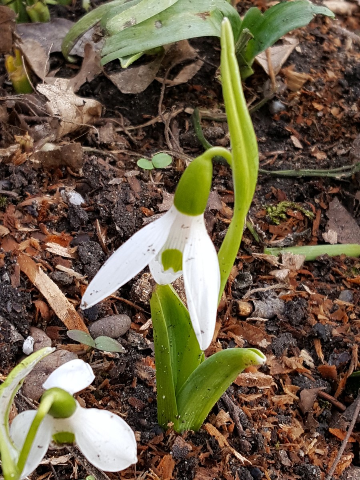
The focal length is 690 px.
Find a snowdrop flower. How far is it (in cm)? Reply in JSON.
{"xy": [172, 253], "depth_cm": 13.9}
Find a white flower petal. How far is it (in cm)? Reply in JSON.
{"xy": [201, 281], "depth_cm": 13.1}
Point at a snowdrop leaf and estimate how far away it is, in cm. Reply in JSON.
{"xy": [172, 350], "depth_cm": 16.3}
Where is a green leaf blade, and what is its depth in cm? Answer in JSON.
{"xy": [163, 364], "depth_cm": 15.5}
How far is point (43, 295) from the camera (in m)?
0.193
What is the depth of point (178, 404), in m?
0.162
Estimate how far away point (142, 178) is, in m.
0.235
